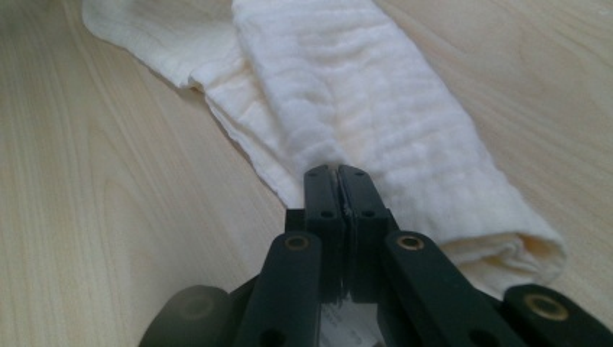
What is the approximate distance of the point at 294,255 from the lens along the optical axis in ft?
0.215

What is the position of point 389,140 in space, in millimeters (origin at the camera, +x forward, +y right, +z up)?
(103, 27, 11)

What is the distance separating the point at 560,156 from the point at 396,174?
0.058 meters

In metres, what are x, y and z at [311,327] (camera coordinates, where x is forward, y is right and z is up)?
(0.048, 0.001, -0.024)

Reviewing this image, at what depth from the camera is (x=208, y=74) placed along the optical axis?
0.500 ft

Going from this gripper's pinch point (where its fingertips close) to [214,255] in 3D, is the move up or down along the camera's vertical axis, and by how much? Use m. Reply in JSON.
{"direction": "down", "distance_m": 0.025}

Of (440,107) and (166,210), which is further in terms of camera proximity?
(166,210)

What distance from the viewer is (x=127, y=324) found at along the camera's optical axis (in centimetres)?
11.9

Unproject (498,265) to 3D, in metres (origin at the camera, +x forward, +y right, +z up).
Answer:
(0.082, 0.051, -0.024)

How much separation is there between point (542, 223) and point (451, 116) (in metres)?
0.039

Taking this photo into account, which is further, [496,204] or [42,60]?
[42,60]

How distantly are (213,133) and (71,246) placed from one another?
0.081 meters

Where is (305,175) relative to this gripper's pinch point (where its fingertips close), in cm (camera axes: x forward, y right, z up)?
(-1.7, -0.9, 0.6)

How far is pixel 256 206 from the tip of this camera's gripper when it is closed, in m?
0.032

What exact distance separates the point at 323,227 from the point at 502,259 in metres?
0.049

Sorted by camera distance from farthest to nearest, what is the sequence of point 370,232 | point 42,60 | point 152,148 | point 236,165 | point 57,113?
point 42,60, point 57,113, point 152,148, point 236,165, point 370,232

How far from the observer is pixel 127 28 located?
0.642ft

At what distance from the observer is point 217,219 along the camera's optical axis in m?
0.127

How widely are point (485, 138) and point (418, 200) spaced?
1.35 inches

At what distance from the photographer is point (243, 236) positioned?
0.398ft

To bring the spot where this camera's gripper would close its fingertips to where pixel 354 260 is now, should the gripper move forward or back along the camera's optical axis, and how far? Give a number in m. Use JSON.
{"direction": "back", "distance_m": 0.037}

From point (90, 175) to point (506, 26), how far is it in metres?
0.202

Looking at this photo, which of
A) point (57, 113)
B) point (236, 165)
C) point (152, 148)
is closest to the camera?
point (236, 165)

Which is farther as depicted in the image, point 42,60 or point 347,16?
point 42,60

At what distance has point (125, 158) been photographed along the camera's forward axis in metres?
0.153

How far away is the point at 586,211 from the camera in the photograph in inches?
3.81

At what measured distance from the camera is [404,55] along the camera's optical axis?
0.123 m
